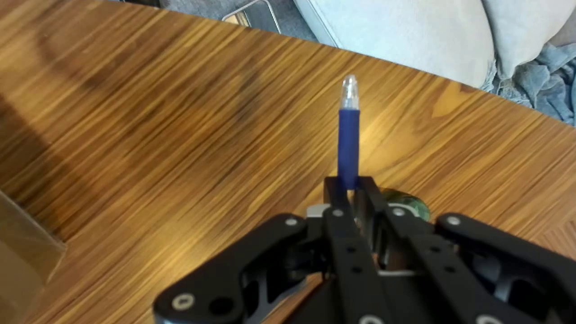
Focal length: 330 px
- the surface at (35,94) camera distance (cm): 16
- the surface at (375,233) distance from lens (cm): 14
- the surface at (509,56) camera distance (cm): 71
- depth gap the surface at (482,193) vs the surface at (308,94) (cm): 8
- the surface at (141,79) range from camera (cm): 18
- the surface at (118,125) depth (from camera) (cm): 18
